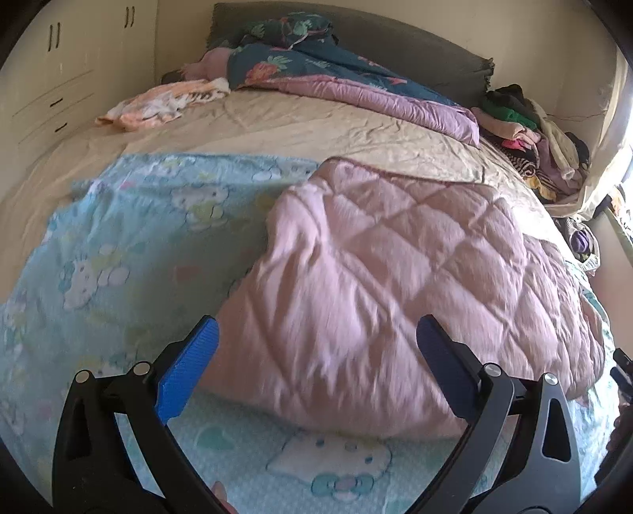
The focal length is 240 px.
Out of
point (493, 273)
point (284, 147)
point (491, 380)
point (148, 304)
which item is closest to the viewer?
point (491, 380)

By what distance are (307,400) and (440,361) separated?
83 mm

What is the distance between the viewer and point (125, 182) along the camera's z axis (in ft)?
1.04

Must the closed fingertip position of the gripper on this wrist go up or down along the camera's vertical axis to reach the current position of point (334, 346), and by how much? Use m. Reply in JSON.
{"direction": "down", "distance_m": 0.021}

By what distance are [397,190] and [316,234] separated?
12.1cm

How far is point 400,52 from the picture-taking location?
1.18 m

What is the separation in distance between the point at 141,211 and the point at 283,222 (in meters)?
0.25

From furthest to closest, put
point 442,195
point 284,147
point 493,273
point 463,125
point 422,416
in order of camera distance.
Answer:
point 463,125
point 284,147
point 442,195
point 493,273
point 422,416

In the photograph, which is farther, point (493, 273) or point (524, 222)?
point (524, 222)

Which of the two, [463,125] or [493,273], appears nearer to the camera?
[493,273]

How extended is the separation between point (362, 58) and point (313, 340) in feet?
4.39

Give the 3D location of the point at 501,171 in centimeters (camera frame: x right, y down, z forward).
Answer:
(76.8, -33.4, 75.7)

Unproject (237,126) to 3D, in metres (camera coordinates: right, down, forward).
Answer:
(-0.203, -0.322, 0.544)

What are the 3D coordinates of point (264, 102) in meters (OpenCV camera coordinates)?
(-0.184, -0.530, 0.737)

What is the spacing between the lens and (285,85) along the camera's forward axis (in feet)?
2.72

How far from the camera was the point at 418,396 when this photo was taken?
0.406ft

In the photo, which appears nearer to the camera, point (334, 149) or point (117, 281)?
point (117, 281)

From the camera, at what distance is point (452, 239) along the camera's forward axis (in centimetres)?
19.5

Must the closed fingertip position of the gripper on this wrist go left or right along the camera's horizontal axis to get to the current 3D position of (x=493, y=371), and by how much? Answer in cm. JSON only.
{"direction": "right", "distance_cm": 6.0}

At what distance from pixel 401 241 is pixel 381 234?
0.059 feet

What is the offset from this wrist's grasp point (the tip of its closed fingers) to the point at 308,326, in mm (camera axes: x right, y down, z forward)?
(-4, 9, 8)

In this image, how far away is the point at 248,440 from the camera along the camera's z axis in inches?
5.55

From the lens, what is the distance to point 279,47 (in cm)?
86.4

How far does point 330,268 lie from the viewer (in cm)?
16.6

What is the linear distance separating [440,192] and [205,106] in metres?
0.79

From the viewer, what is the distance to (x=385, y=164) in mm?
503

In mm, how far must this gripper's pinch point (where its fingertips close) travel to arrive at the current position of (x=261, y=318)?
34
